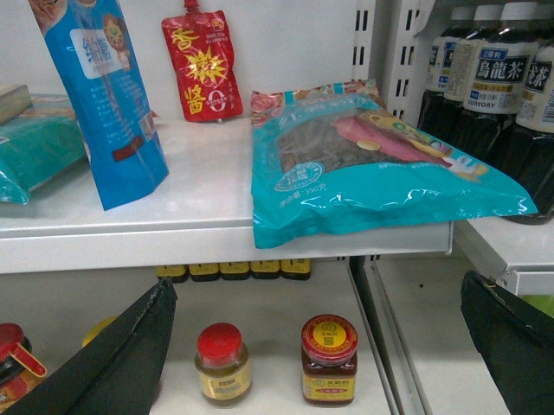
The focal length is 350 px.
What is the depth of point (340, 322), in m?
0.45
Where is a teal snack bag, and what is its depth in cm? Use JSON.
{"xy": [87, 39], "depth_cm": 25.3}
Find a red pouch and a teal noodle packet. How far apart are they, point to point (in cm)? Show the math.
Red pouch: at (196, 36), depth ≈ 50.3 cm
Teal noodle packet: at (341, 168), depth ≈ 27.9 cm
Gap across the image ≈ 28.3 cm
Depth gap = 50.3 - 27.9 = 22.4 cm
Total distance = √(gap across the image² + depth gap²) = √(28.3² + 22.4²) = 36.1 cm
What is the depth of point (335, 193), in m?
0.26
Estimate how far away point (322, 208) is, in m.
0.25
